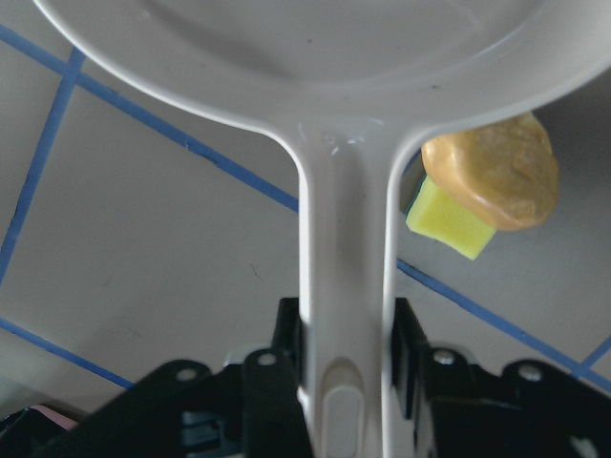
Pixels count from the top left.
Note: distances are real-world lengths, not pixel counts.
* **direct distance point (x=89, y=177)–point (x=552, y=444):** 0.323 metres
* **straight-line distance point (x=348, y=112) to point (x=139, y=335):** 0.292 metres
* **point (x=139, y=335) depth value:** 0.360 metres
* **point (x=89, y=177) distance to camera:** 0.321 metres
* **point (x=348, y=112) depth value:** 0.146 metres
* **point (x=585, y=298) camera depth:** 0.356 metres
